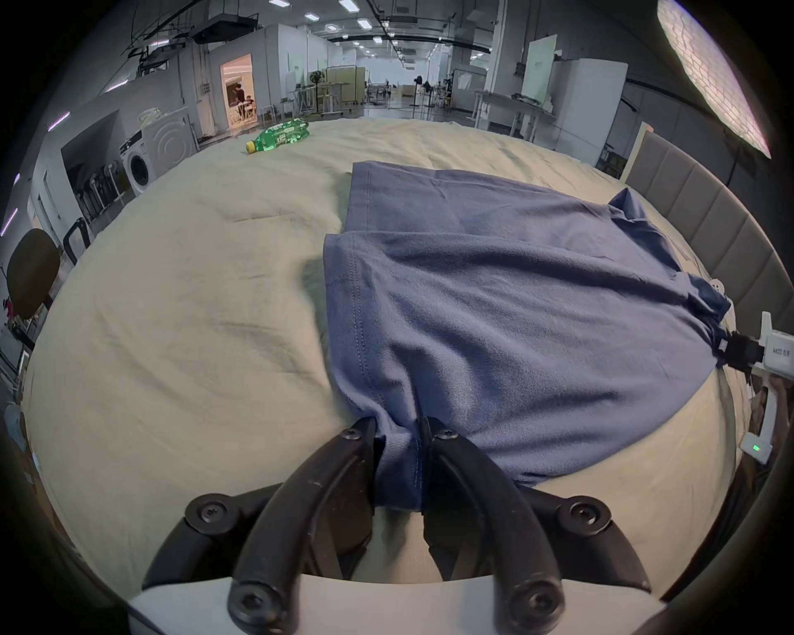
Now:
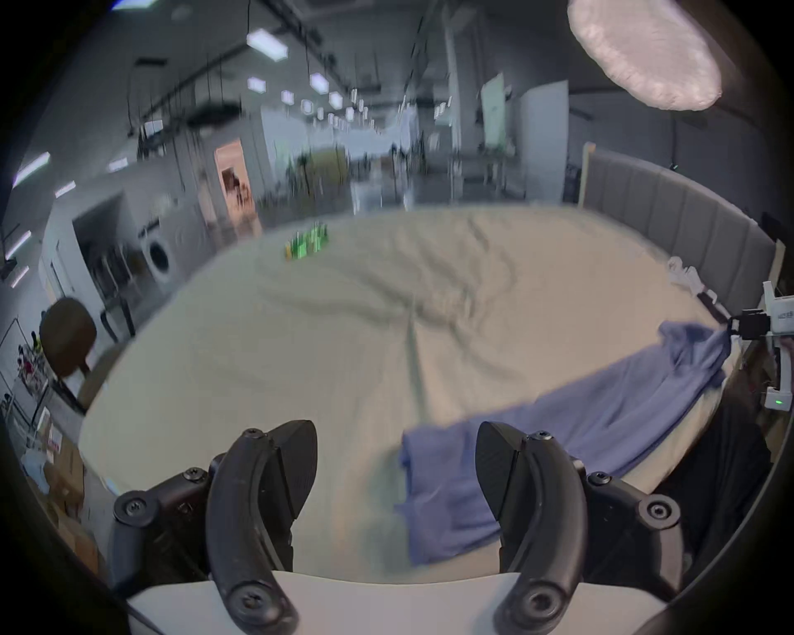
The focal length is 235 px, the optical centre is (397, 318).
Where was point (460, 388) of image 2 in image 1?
hidden
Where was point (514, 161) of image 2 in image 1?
[549, 120]
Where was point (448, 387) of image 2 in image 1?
hidden
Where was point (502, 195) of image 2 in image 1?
hidden
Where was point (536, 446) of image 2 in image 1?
on the gripper
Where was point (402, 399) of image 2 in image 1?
hidden
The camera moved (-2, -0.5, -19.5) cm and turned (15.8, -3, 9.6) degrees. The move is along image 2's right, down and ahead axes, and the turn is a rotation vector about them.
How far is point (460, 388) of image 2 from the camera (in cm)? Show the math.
Same point in image 1: hidden, so can't triangulate
Depth by eye ≈ 26.3 cm
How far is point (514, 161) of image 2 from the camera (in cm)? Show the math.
Same point in image 1: (549, 120)
Lens distortion: too large to triangulate
Depth by eye ≈ 310.4 cm
